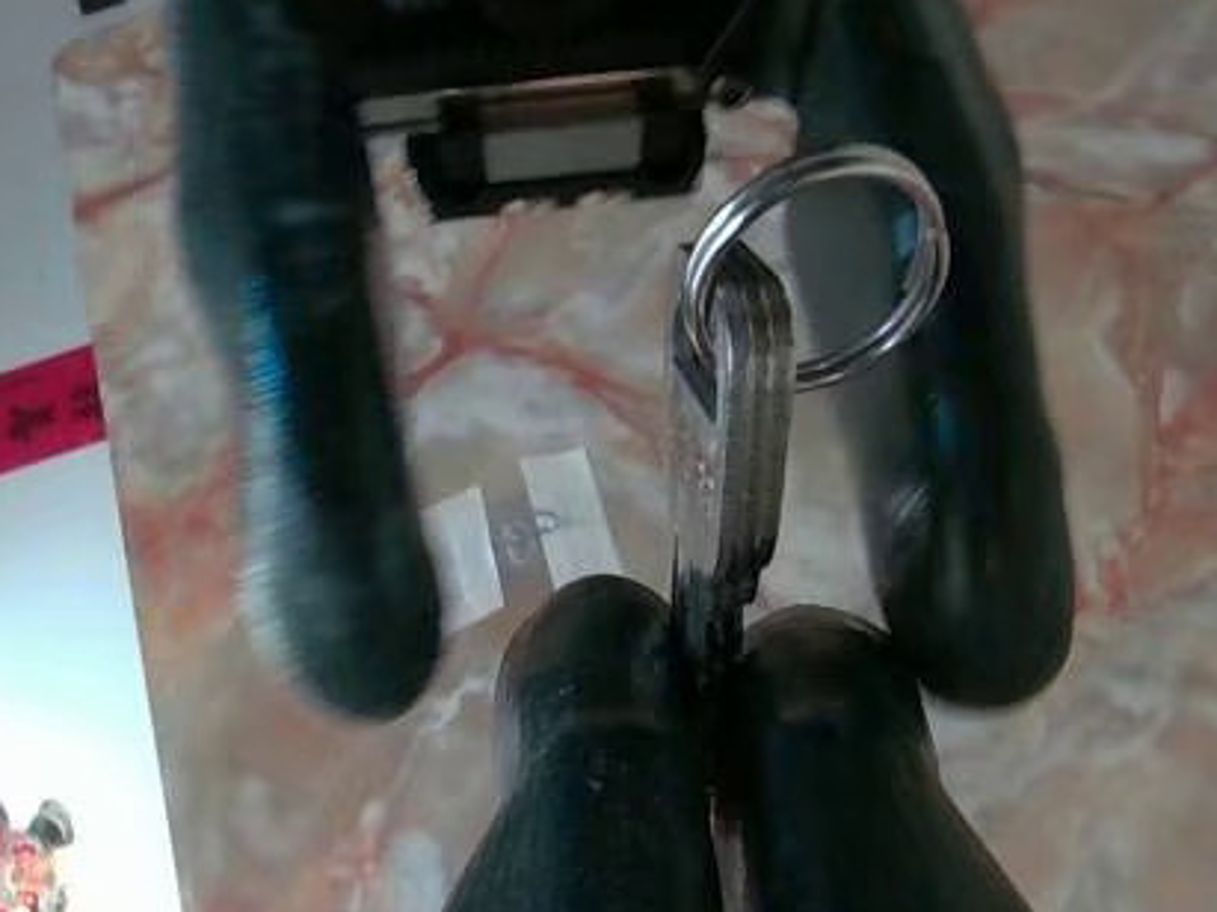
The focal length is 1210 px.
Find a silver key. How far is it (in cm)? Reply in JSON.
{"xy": [729, 407], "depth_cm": 8.6}
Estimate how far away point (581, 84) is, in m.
0.144
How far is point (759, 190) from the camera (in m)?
0.094
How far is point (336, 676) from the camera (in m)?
0.100
